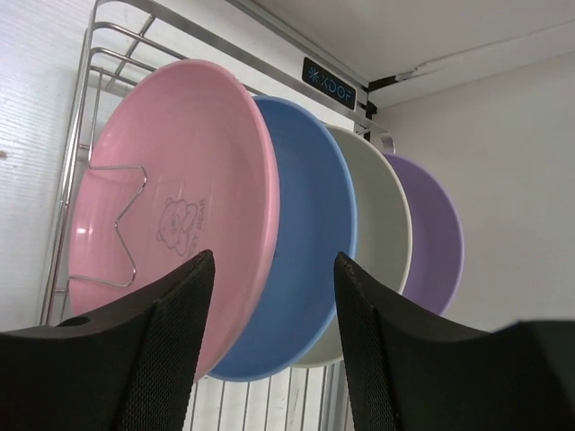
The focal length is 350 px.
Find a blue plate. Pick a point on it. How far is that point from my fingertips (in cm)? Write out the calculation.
Where the fingertips would meet: at (272, 260), depth ≈ 14.9 cm
Blue plate: at (294, 313), depth ≈ 22.4 cm
Ahead = object depth - fingertip depth = 22.4 - 14.9 = 7.5 cm
Right of the fingertips ≈ 1.0 cm
Down from the fingertips ≈ 4.3 cm
Distance = sqrt(ahead^2 + right^2 + down^2) = sqrt(7.5^2 + 1.0^2 + 4.3^2) = 8.7 cm
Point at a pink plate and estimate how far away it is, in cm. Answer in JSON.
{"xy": [189, 125], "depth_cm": 22.2}
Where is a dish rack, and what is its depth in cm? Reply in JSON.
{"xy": [124, 47], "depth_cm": 29.9}
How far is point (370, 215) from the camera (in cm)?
26.9
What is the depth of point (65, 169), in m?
0.27
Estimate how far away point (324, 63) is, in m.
0.48
